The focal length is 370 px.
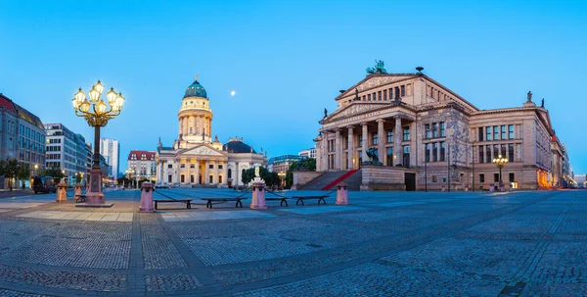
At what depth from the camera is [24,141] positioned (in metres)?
78.9

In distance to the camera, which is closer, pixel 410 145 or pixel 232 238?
pixel 232 238

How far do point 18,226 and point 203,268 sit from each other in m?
8.78

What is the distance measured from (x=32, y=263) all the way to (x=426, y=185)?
5798cm

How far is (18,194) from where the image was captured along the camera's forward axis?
41.7 meters

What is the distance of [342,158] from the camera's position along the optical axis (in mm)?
77062

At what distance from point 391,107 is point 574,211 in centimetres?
4767

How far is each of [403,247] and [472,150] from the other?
227 feet

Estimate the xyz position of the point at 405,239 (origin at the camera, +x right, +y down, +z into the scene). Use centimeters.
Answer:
(284, 231, 934)

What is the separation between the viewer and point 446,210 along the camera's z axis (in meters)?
18.2

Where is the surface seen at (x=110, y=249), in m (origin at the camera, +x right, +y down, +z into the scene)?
(-4.01, 2.20, 8.05)

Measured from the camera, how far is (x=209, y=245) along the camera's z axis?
340 inches

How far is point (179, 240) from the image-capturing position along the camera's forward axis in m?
9.33

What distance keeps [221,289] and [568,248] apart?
24.3 feet

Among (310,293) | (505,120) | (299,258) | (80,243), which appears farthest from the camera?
(505,120)

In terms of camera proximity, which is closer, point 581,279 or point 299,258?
point 581,279

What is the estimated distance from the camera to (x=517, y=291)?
4.92 m

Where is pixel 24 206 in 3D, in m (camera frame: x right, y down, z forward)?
(-14.96, 3.21, 20.48)

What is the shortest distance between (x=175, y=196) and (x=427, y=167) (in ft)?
147

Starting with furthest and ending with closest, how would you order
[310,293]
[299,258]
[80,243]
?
[80,243] → [299,258] → [310,293]

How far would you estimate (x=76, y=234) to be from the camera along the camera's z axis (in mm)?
10133

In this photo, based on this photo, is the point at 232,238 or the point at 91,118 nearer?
the point at 232,238

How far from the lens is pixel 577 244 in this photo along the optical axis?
27.2 feet
